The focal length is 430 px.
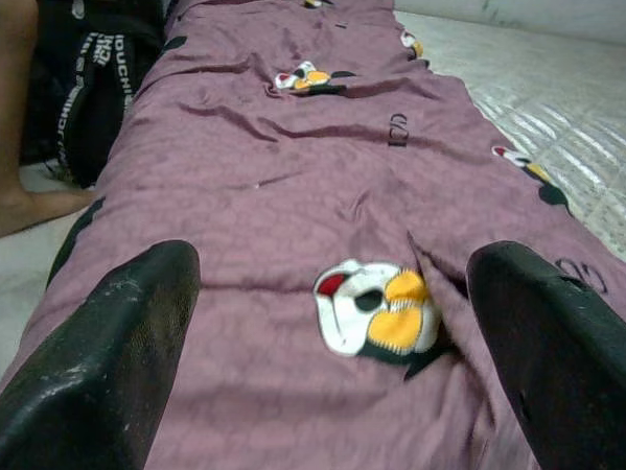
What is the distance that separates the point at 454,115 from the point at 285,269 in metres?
0.413

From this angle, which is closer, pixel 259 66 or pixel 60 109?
pixel 259 66

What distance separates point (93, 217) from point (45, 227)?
69.3cm

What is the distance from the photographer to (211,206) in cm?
36.3

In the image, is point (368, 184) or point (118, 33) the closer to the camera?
point (368, 184)

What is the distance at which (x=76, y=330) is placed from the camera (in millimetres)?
61

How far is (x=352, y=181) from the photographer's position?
436 millimetres

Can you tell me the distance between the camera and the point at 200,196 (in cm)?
37.4

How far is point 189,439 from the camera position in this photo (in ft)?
0.681

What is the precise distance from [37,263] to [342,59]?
0.722 metres

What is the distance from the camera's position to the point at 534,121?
0.731 metres

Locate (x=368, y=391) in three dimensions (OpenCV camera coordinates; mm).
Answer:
(31, 87, 237)

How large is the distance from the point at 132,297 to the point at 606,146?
0.813m

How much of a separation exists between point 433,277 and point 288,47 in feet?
1.951

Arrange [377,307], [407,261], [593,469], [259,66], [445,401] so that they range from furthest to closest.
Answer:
[259,66] > [407,261] > [377,307] > [445,401] > [593,469]

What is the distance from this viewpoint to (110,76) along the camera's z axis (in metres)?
0.938

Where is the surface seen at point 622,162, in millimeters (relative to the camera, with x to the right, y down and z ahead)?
(471, -110, 649)

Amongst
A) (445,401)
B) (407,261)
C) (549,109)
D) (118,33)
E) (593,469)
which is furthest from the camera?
(118,33)

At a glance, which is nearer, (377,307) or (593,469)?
(593,469)

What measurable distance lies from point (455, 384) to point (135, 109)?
508 millimetres

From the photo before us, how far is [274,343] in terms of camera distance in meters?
0.254

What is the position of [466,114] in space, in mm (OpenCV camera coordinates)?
(219, -172, 609)

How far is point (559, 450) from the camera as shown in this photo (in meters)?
0.068
